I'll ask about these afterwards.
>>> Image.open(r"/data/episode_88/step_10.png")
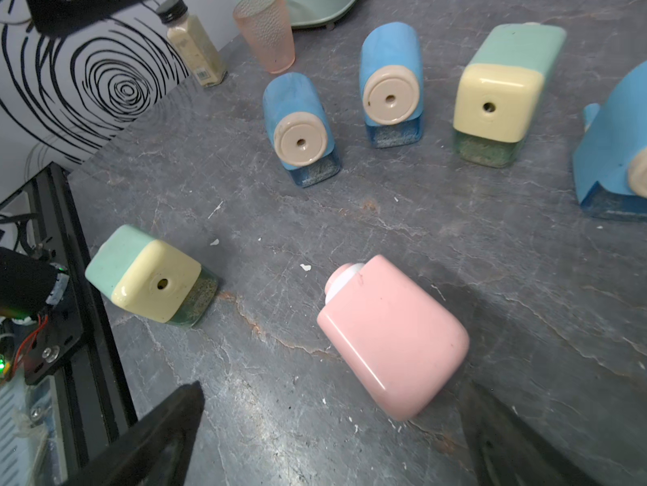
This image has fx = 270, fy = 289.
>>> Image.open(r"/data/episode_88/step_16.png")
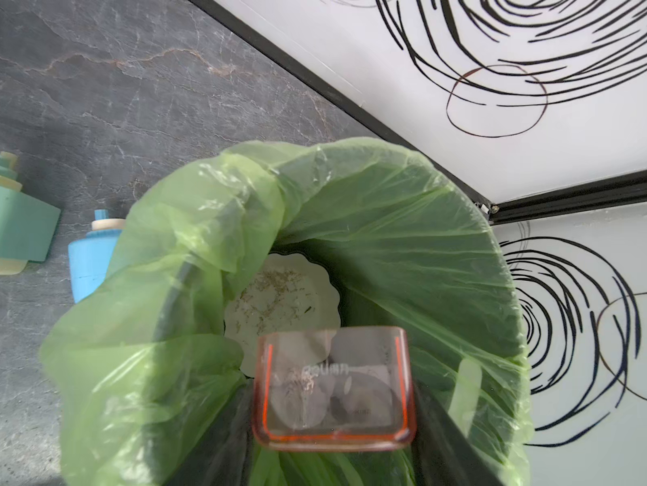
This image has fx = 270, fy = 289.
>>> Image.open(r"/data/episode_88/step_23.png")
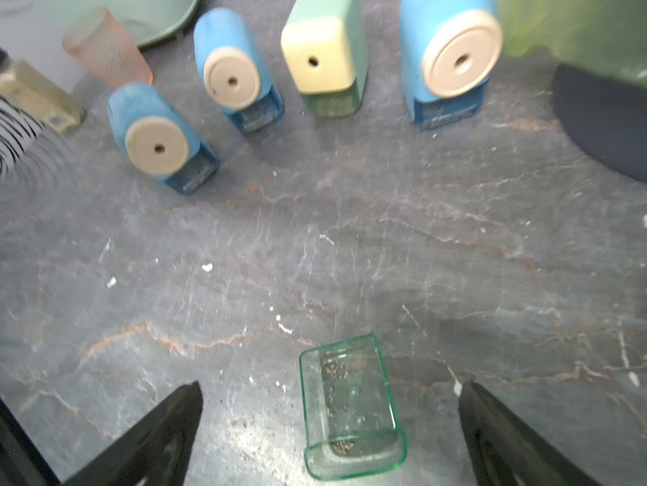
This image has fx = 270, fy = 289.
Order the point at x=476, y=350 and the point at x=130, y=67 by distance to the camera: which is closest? The point at x=476, y=350
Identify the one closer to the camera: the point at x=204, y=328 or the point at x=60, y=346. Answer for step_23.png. The point at x=204, y=328
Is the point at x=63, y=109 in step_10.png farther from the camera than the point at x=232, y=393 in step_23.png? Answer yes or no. Yes
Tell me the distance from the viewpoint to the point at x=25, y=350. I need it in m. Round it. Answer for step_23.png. Around 0.29 m
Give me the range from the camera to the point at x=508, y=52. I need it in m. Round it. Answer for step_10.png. Around 0.19 m
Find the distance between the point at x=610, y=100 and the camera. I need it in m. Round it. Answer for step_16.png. Around 0.30 m
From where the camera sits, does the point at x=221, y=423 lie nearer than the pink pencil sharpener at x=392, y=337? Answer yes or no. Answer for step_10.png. No
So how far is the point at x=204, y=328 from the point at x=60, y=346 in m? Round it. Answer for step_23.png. Around 0.17 m
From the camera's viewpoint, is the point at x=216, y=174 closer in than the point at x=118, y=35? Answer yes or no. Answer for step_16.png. Yes
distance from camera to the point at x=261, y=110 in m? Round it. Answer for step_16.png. Around 0.37 m
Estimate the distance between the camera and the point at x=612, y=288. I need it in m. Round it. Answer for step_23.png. Around 0.15 m
